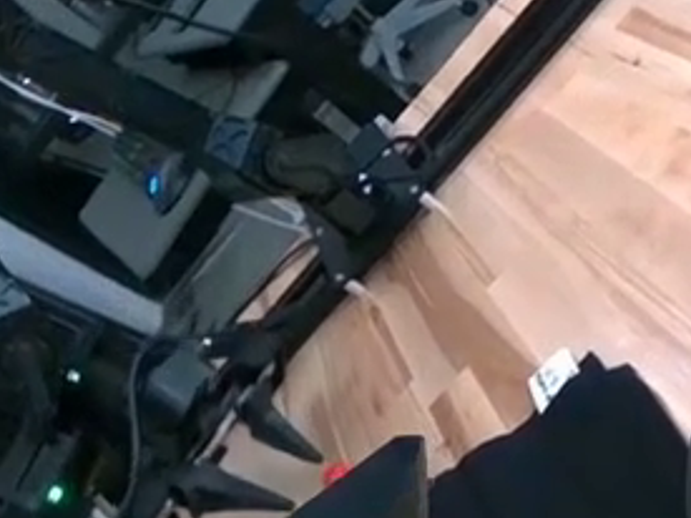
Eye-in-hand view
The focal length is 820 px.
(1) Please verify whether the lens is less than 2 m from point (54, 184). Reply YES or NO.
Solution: NO.
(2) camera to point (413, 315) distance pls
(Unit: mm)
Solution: ~694 mm.
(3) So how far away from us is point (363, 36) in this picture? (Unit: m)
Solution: ~3.721 m.
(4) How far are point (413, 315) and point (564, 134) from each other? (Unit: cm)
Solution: ~19.5 cm.
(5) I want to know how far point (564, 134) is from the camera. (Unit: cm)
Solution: ~66.4 cm.
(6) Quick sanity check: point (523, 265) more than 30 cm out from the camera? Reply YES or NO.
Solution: YES.
